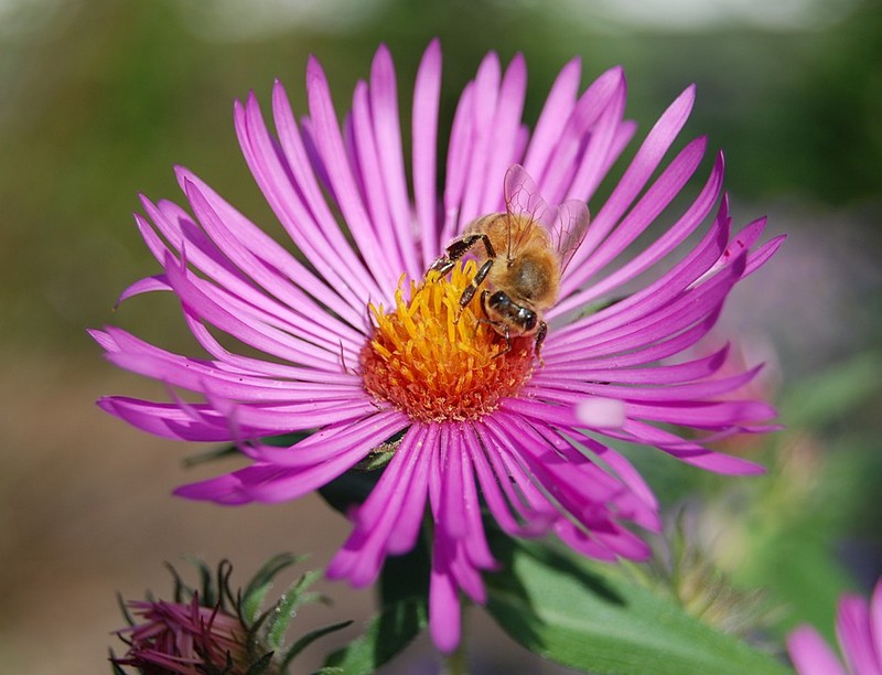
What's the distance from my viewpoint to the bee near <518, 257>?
93 mm

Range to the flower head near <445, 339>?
93 mm

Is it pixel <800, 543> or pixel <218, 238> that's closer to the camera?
pixel <218, 238>

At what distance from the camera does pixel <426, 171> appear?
99 mm

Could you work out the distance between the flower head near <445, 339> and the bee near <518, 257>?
7 mm

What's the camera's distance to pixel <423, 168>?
99 mm

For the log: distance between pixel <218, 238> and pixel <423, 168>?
21 mm

